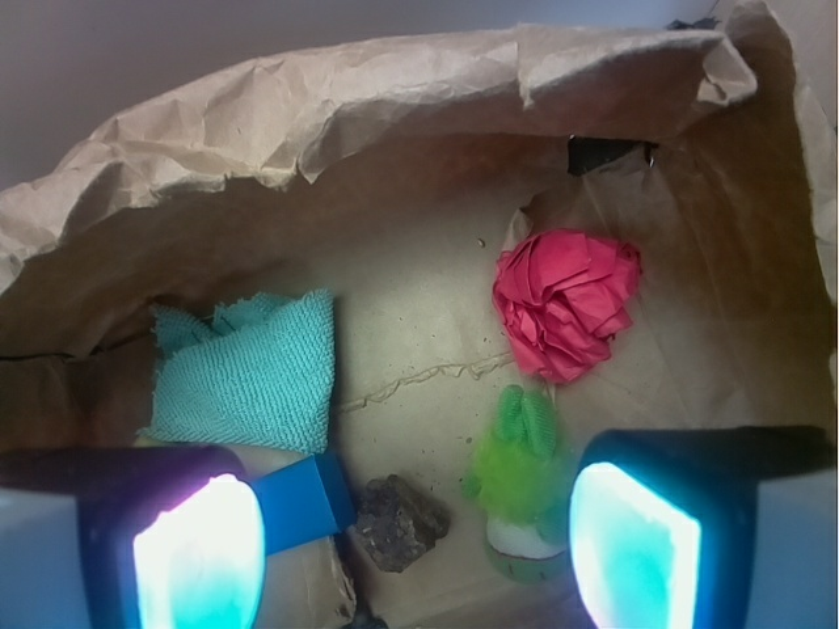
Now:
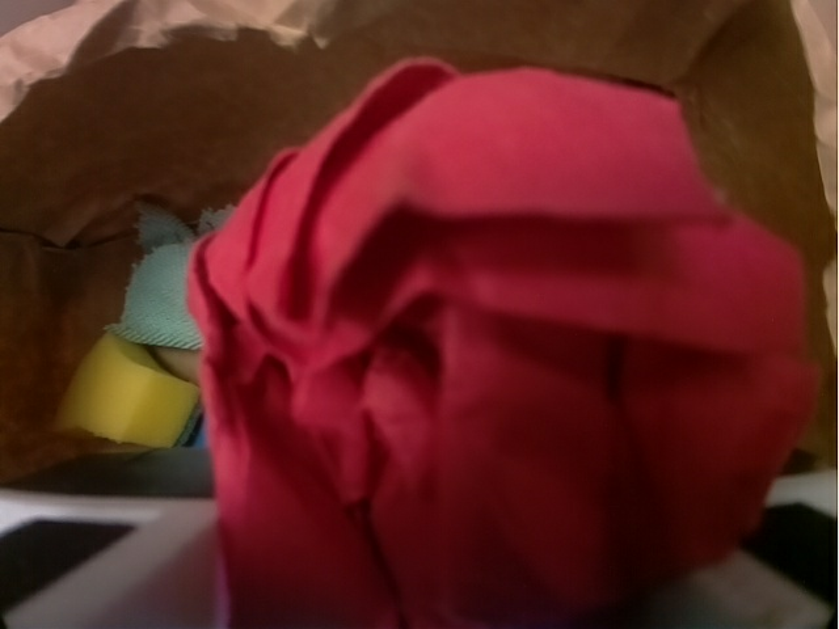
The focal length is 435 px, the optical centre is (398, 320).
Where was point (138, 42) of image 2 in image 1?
[130, 203]
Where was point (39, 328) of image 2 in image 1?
[74, 438]
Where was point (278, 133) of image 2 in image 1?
[277, 221]
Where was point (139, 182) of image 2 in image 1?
[150, 287]
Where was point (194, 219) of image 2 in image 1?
[208, 314]
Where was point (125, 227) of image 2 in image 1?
[141, 327]
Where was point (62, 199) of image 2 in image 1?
[78, 318]
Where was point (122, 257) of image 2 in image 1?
[143, 356]
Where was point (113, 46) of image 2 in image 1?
[106, 210]
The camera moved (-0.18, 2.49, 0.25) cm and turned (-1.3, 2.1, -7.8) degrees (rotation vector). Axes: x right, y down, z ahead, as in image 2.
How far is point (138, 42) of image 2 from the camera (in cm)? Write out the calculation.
Match in image 1: (130, 203)
Lens distortion: too large to triangulate
Depth: about 9.0 cm
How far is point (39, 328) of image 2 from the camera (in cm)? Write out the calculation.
Match in image 1: (74, 438)
Lens distortion: too large to triangulate
Depth: about 17.8 cm
